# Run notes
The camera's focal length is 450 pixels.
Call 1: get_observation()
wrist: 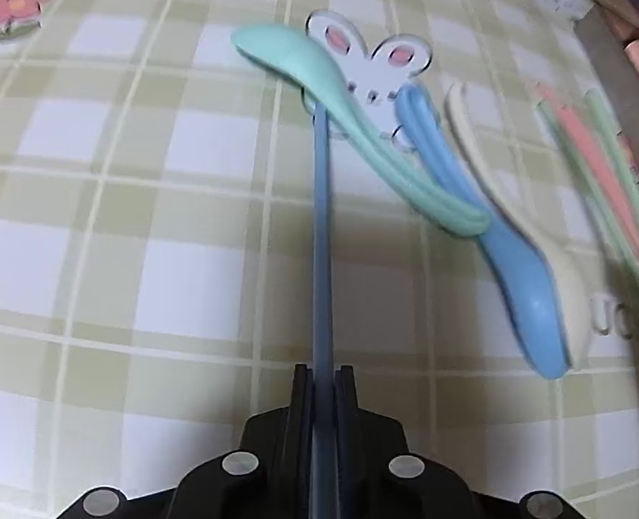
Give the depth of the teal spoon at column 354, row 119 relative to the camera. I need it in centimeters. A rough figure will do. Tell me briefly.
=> It's 19 centimetres away.
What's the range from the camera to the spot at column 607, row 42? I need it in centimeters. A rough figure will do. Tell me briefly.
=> 28 centimetres, roughly.
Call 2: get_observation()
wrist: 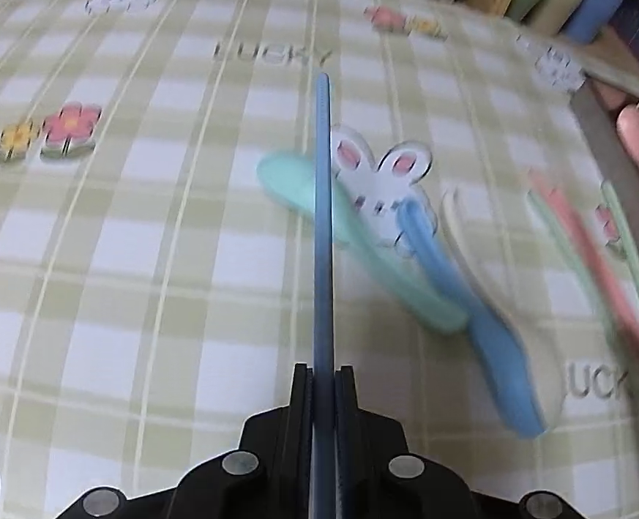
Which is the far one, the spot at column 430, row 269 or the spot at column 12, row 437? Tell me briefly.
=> Looks like the spot at column 430, row 269.
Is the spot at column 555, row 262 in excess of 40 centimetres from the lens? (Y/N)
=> N
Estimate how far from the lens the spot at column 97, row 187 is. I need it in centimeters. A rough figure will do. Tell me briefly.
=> It's 24 centimetres away.
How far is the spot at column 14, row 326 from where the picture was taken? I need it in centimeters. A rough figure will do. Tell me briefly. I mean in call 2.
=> Estimated at 19 centimetres.
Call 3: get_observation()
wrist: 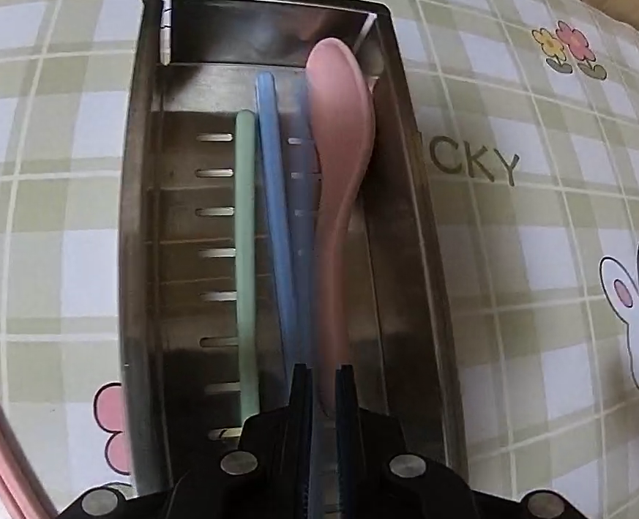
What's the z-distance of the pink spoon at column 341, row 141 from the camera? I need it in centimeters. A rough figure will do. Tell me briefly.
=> Roughly 16 centimetres from the viewpoint.
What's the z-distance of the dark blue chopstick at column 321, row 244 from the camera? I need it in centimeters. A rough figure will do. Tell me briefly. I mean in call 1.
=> It's about 16 centimetres away.
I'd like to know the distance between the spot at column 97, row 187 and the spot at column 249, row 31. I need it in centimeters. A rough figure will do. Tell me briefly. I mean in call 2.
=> ~19 centimetres
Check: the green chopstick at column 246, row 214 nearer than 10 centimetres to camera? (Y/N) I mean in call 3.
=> N
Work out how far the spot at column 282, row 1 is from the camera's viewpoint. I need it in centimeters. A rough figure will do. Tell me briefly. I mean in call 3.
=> Somewhere near 15 centimetres.
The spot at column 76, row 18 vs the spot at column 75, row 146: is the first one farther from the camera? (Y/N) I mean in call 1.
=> Y
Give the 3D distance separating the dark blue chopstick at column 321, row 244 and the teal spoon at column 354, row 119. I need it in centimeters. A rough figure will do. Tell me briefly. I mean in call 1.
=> Close to 6 centimetres.
